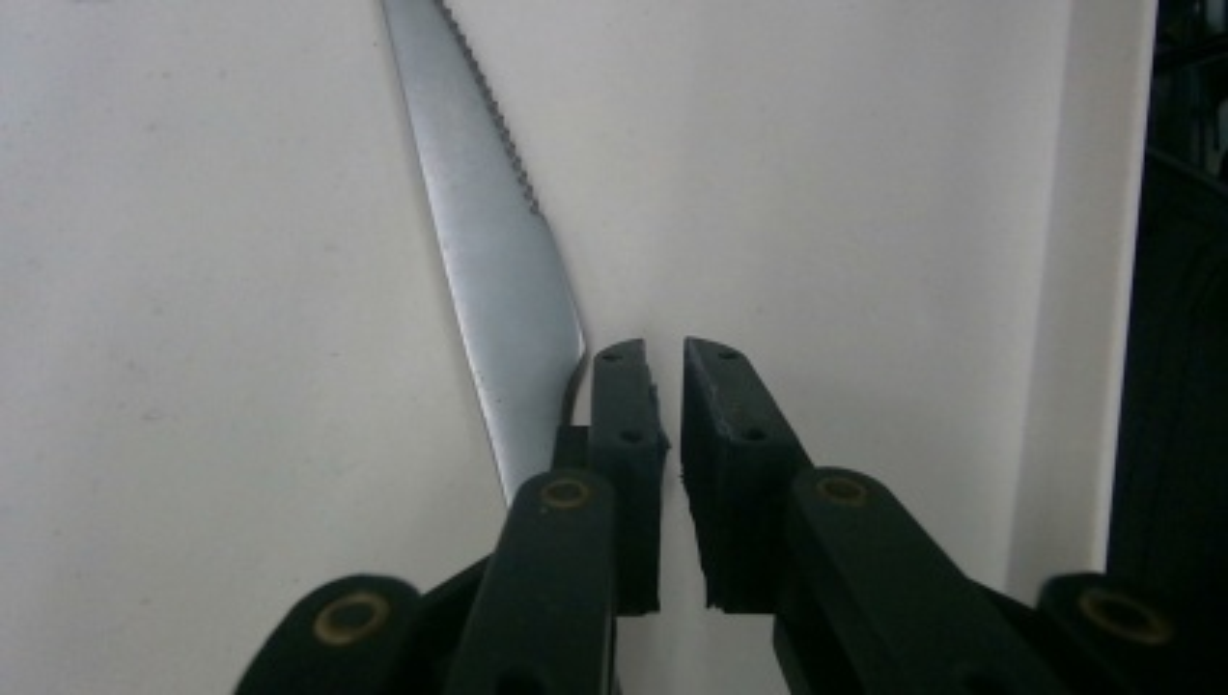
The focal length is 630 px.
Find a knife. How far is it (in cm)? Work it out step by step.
Position in the image: (514, 302)
Edges: (440, 251), (547, 225)
Apparent span = √((547 - 440)² + (251 - 225)²) = 110 px
Physical span ≈ 2.1 cm
Depth = focal length × physical span / apparent span = 630 × 2.1 / 110 = 12.0 cm
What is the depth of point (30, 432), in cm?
10.6
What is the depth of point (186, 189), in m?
0.115
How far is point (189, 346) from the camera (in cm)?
11.1
